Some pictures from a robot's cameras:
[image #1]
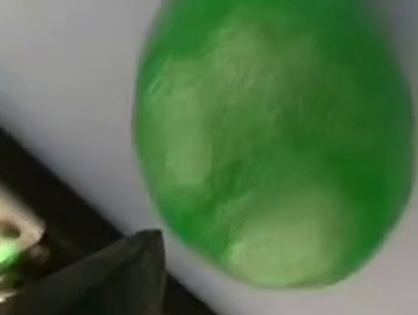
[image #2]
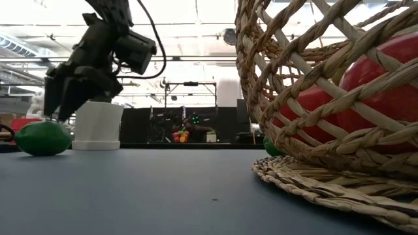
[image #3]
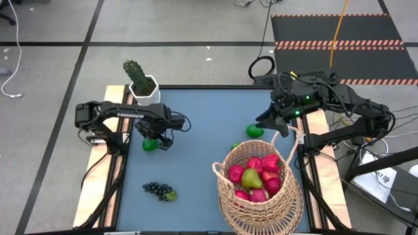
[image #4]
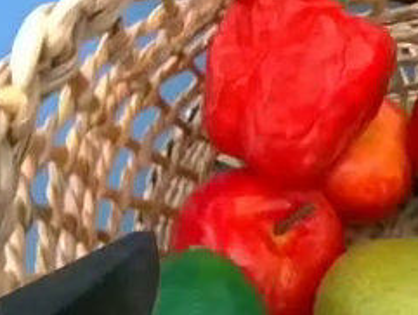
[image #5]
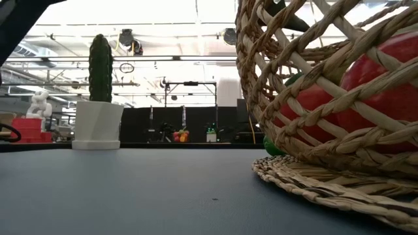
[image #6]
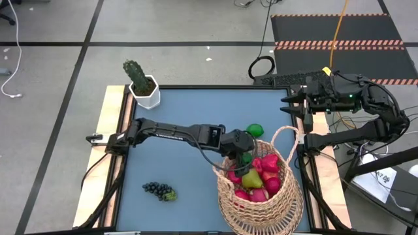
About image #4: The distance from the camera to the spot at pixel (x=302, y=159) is 21.3 cm.
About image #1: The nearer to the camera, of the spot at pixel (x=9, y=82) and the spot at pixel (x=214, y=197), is the spot at pixel (x=214, y=197).
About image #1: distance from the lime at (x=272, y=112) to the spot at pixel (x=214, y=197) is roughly 2.3 cm
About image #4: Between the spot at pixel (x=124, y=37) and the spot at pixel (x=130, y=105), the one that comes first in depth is the spot at pixel (x=124, y=37).
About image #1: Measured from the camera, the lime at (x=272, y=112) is 11.1 cm away.
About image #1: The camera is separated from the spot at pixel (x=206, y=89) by 11.2 cm.
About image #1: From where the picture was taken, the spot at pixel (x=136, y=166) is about 20.8 cm away.
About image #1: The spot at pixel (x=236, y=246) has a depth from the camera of 12.6 cm.
